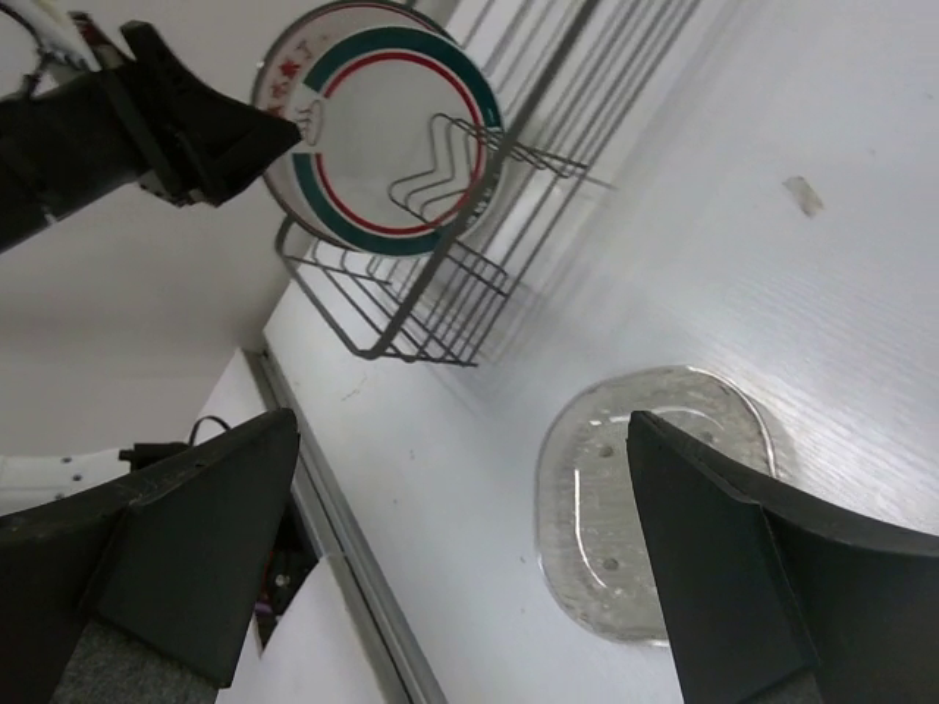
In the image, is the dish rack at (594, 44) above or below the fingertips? Above
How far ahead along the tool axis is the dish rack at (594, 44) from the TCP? ~42.7 cm
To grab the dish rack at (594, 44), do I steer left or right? Right
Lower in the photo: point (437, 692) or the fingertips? Point (437, 692)
